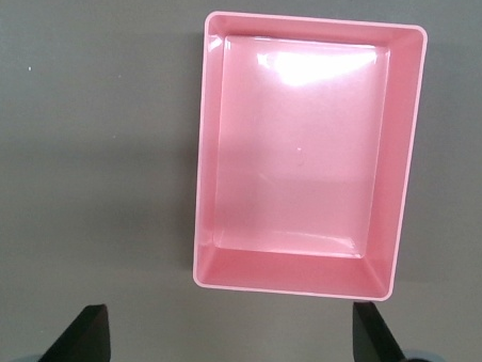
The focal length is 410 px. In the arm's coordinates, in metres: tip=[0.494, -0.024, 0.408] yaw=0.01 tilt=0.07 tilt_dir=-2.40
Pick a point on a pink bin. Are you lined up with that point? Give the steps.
Pink bin: at (309, 99)
Going straight down, the gripper lands at: (262, 154)
Error right in the picture ~ 0.064 m
Error up in the picture ~ 0.074 m
Picture right, in the arm's axes = (cos(yaw), sin(yaw)) = (cos(0.01), sin(0.01)) = (1.000, 0.010)
Picture up, in the arm's axes = (-sin(yaw), cos(yaw)) = (-0.010, 1.000)
Move = error right * picture right + error up * picture up = 0.064 * (1.000, 0.010) + 0.074 * (-0.010, 1.000) = (0.063, 0.075) m
Target = tip + move = (0.494, -0.024) + (0.063, 0.075) = (0.557, 0.051) m
Length of the move = sqrt(0.063**2 + 0.075**2) = 0.098 m
Lined up (within 0.02 m)? 0.098 >= 0.02, so no
